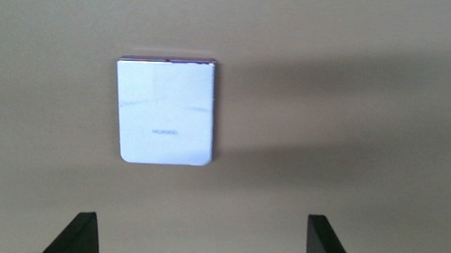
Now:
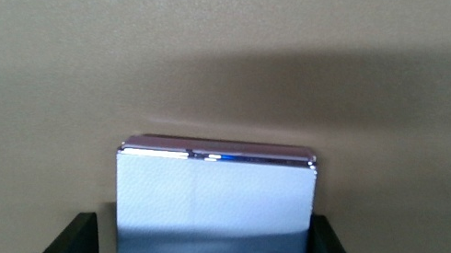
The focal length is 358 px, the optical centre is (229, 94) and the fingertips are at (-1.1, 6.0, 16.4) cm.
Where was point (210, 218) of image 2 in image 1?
[163, 93]
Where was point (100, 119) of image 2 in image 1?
[106, 49]
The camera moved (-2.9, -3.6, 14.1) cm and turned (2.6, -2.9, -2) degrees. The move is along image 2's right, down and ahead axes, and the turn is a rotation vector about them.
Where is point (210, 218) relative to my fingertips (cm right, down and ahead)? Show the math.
Match in image 1: (163, 93)
Lens distortion: small
With the camera's turn undone = (163, 93) rotated by (-2.6, 2.9, 2) degrees = (181, 107)
Parallax in y = 107 - 218 = -111 px
Pixels from centre = 107 - 94 = 13 px
Depth = (focal length * move down - pixels from centre * move ahead) / parallax = (358 * (-3.6) - 13 * 14.1) / (-111) = (-1288.8 - 183.3) / (-111) = -1472.1 / (-111) = 13.3 cm
Right of the camera = (x - centre x) * depth / focal length = (210 - 229) * 13.3 / 358 = -0.7 cm
Down from the camera = (y - centre y) * depth / focal length = (218 - 94) * 13.3 / 358 = 4.6 cm
From the fingertips = (right, down, depth) - fingertips = (-0.7, 4.6, 13.3) - (-1.1, 6.0, 16.4) = (0.4, -1.4, -3.1) cm
Would closing now pinch that exact spot? maybe
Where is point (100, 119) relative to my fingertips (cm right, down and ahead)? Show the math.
Match in image 1: (106, 49)
Lens distortion: small
With the camera's turn undone = (106, 49) rotated by (-2.6, 2.9, 2) degrees = (128, 62)
Parallax in y = 62 - 119 = -57 px
Pixels from centre = 62 - 94 = -32 px
Depth = (focal length * move down - pixels from centre * move ahead) / parallax = (358 * (-3.6) - (-32) * 14.1) / (-57) = (-1288.8 - (-451.2)) / (-57) = -837.6 / (-57) = 14.7 cm
Right of the camera = (x - centre x) * depth / focal length = (100 - 229) * 14.7 / 358 = -5.3 cm
Down from the camera = (y - centre y) * depth / focal length = (119 - 94) * 14.7 / 358 = 1.0 cm
From the fingertips = (right, down, depth) - fingertips = (-5.3, 1.0, 14.7) - (-1.1, 6.0, 16.4) = (-4.2, -5.0, -1.7) cm
Would closing now pinch that exact spot? no
